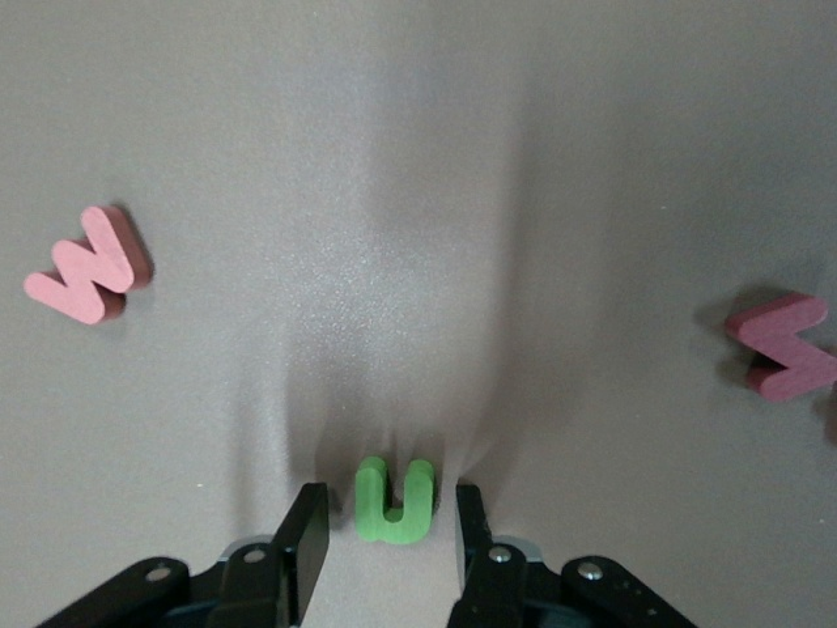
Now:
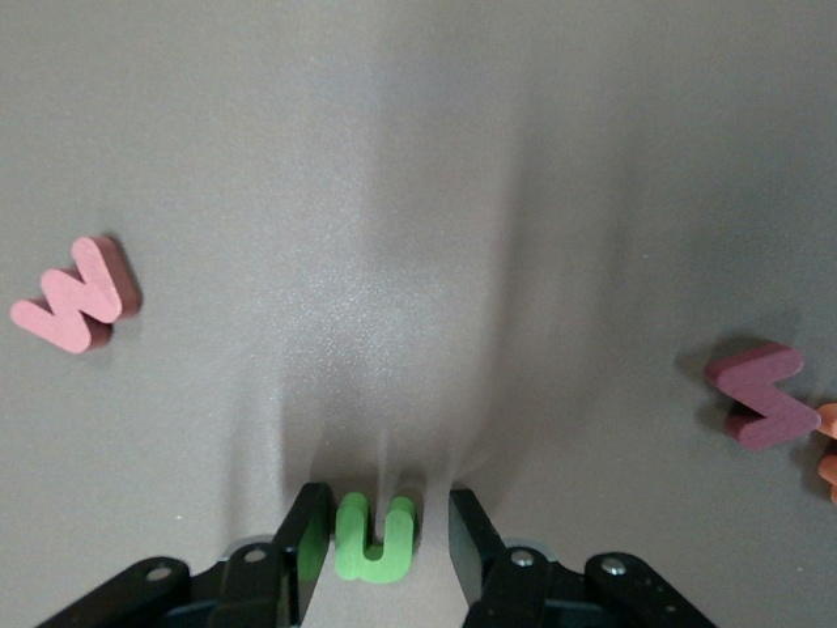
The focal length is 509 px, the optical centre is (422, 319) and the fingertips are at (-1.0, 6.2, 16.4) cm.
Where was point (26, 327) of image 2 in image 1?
[40, 300]
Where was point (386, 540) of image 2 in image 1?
[406, 502]
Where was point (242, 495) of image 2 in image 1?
[261, 462]
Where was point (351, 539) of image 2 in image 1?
[370, 502]
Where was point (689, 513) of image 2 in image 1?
[709, 468]
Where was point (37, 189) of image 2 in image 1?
[43, 159]
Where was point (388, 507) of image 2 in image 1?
[407, 470]
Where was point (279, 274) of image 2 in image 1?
[289, 238]
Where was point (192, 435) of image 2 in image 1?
[209, 403]
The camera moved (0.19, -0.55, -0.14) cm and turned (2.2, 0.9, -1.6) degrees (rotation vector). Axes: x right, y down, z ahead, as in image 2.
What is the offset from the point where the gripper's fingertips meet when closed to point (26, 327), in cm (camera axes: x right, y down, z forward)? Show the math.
In image 1: (40, 300)
Lens distortion: small
With the camera's turn undone = (40, 300) rotated by (-2.2, -0.9, 1.6) degrees = (28, 309)
Disparity in y = 309 - 327 = -18 px
Pixels from centre = 309 - 319 = -10 px
Depth = (focal length * move down - pixels from centre * move ahead) / disparity = (509 * (-0.55) - (-10) * (-0.14)) / (-18) = (-279.95 - 1.4) / (-18) = -281.35 / (-18) = 15.6 cm
Right of the camera: about -12.3 cm
Down from the camera: about 0.2 cm
Offset = (right, down, depth) - fingertips = (-12.3, 0.2, 15.6) - (-1.0, 6.2, 16.4) = (-11.3, -6.0, -0.8) cm
Between the fingers? no
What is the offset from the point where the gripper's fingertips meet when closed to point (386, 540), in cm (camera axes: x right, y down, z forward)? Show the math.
In image 1: (406, 502)
Lens distortion: small
With the camera's turn undone = (406, 502) rotated by (-2.2, -0.9, 1.6) degrees = (392, 524)
Disparity in y = 524 - 540 = -16 px
Pixels from centre = 524 - 319 = 205 px
Depth = (focal length * move down - pixels from centre * move ahead) / disparity = (509 * (-0.55) - 205 * (-0.14)) / (-16) = (-279.95 - (-28.7)) / (-16) = -251.25 / (-16) = 15.7 cm
Right of the camera = (x - centre x) * depth / focal length = (386 - 422) * 15.7 / 509 = -1.1 cm
Down from the camera = (y - centre y) * depth / focal length = (540 - 319) * 15.7 / 509 = 6.8 cm
Offset = (right, down, depth) - fingertips = (-1.1, 6.8, 15.7) - (-1.0, 6.2, 16.4) = (-0.1, 0.6, -0.7) cm
Between the fingers? yes
